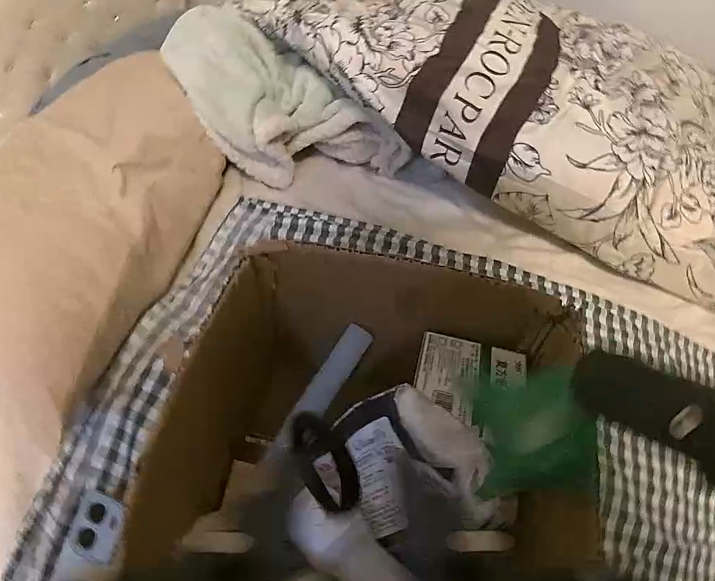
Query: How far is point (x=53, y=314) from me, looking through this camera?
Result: It's roughly 28.0 centimeters from the lens.
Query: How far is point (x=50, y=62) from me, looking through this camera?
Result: It's roughly 76.7 centimeters from the lens.
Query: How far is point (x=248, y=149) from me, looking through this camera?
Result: It's roughly 50.4 centimeters from the lens.
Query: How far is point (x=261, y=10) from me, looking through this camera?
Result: It's roughly 48.9 centimeters from the lens.
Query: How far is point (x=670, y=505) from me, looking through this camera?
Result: It's roughly 29.1 centimeters from the lens.
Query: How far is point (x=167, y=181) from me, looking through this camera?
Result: It's roughly 43.8 centimeters from the lens.
